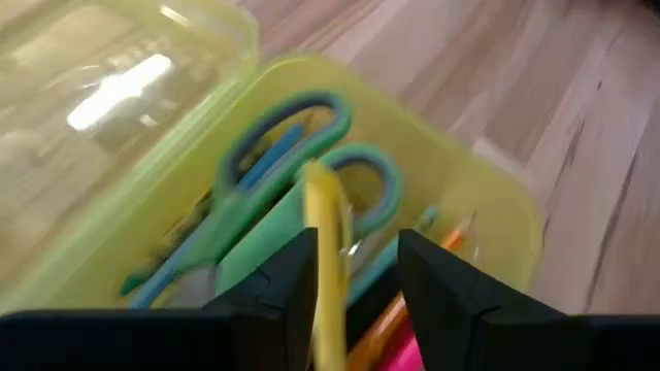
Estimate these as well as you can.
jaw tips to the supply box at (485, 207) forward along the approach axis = 6.4 cm
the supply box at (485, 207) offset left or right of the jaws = 7.0 cm to the right
